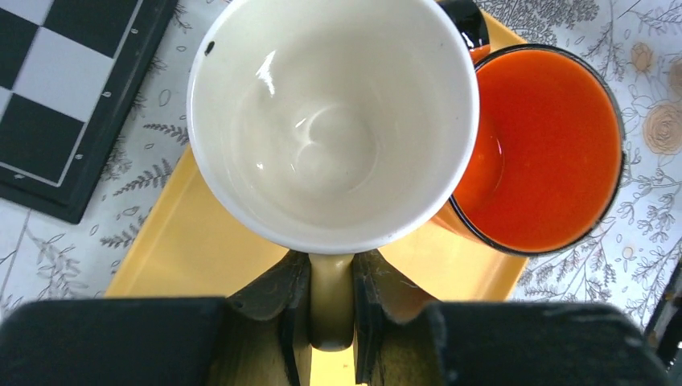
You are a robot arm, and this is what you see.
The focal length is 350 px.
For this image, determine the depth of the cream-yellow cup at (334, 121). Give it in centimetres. It's roughly 14 centimetres from the lens.
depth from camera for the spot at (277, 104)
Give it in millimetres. The camera is 123 millimetres from the spot at (277, 104).
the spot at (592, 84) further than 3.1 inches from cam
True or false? true
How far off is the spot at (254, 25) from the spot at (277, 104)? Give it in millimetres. I'd say 28 millimetres.
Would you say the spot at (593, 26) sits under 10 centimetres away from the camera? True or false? false
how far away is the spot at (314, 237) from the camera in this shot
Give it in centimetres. About 10 centimetres from the camera.
